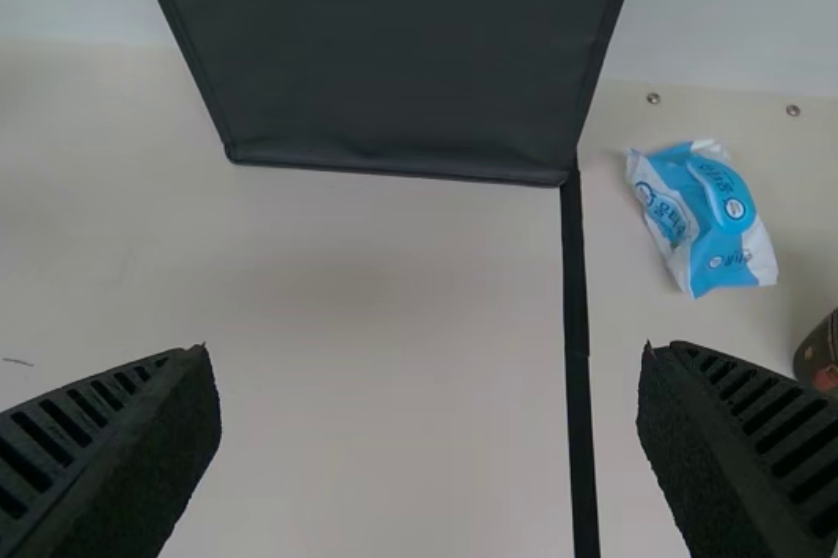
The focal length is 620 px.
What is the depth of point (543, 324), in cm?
48.1
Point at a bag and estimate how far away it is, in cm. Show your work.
Pixel: (445, 62)
Endpoints: (189, 65), (599, 65)
Apparent size = 599 - 189 = 410 px
Actual size ~ 29.1 cm
Depth = focal length * actual size / apparent size = 620 * 29.1 / 410 = 44.0 cm
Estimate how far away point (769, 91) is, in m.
0.605
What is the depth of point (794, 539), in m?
0.068
